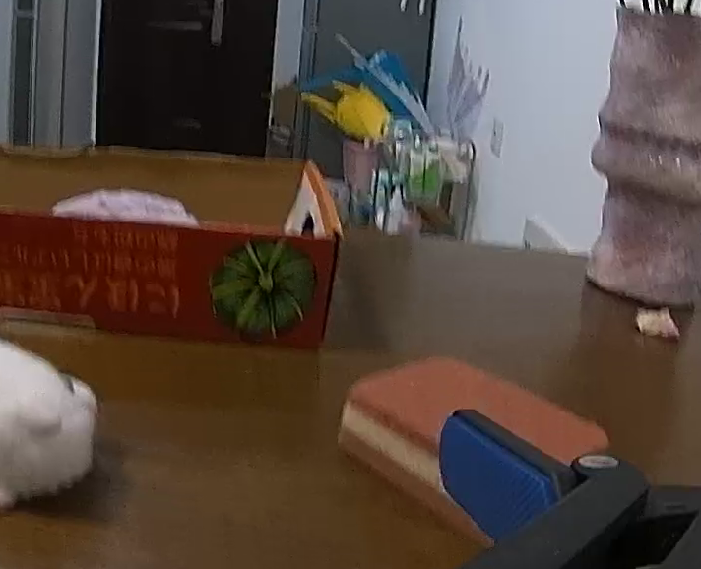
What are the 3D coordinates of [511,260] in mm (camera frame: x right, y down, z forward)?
(149, -21, 665)

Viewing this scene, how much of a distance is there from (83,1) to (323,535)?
4646mm

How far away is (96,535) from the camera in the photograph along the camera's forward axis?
245 millimetres

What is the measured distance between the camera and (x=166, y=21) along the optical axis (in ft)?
14.97

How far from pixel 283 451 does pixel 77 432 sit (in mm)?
102

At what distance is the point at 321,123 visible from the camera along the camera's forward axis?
3.09m

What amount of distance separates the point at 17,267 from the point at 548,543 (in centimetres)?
37.7

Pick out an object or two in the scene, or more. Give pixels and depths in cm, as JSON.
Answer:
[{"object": "red-topped sponge", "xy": [439, 388], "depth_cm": 32.9}]

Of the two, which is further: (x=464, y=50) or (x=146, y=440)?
(x=464, y=50)

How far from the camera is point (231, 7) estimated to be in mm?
4580

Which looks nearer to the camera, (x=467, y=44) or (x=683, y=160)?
(x=683, y=160)

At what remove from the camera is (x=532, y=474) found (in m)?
0.11

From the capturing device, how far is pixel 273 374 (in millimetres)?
394

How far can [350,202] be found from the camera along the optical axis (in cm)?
284.0

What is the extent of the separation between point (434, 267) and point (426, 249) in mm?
51

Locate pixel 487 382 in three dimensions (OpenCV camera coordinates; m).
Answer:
(0.066, 0.046, 0.341)

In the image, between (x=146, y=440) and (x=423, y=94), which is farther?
(x=423, y=94)

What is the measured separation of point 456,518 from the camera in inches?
11.08
